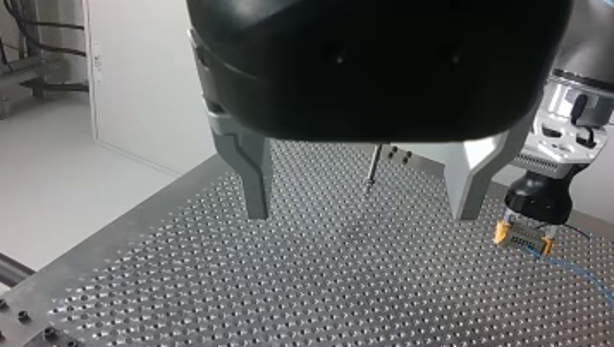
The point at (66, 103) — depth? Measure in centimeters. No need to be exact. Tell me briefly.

The distance from the camera to the point at (66, 103) is 242 centimeters.

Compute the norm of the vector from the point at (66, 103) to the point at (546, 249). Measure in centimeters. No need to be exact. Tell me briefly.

The distance from the point at (66, 103) to the point at (546, 249) is 230 centimeters.

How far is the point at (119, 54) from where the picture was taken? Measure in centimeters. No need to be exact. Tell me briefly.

Seen from the camera, the point at (119, 54) lies at a depth of 183 centimeters.

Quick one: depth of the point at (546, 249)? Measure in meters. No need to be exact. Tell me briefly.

The camera sees the point at (546, 249) at a depth of 0.62 meters.

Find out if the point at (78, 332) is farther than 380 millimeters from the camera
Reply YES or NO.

YES

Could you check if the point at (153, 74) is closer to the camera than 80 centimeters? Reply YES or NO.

NO

